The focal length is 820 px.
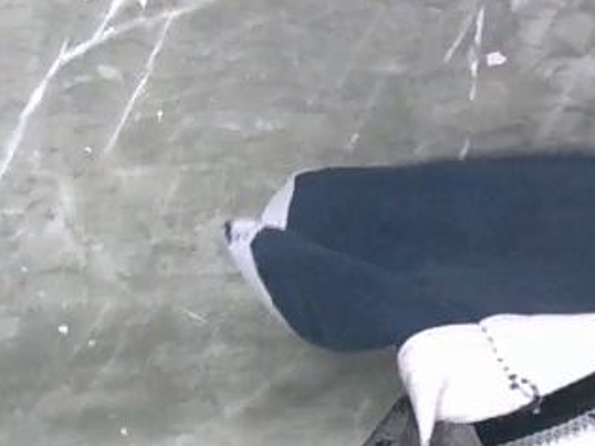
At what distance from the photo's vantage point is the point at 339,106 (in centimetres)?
34.8

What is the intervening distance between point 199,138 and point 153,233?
0.135 feet

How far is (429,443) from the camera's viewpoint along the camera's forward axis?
0.113 meters

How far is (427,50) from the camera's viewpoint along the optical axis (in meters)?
0.355

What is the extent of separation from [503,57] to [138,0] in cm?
15.1

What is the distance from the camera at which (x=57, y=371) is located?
12.83 inches

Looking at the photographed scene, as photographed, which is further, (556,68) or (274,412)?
(556,68)

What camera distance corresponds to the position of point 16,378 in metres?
0.324

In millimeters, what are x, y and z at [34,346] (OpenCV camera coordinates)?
(-96, 47, 326)

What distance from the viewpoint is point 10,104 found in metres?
0.333

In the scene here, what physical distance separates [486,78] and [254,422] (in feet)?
0.581

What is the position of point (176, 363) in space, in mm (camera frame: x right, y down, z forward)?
(-46, 56, 331)

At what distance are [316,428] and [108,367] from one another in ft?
0.275

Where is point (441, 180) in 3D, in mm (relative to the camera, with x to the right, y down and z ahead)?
(59, -17, 333)

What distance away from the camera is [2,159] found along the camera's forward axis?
331 mm

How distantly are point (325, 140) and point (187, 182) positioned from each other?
5.8cm

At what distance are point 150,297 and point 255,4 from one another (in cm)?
12.4

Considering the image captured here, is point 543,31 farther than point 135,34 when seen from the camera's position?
Yes

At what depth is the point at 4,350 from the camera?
1.065 ft

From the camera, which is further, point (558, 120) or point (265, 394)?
point (558, 120)

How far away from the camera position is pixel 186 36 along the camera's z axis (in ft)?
1.125
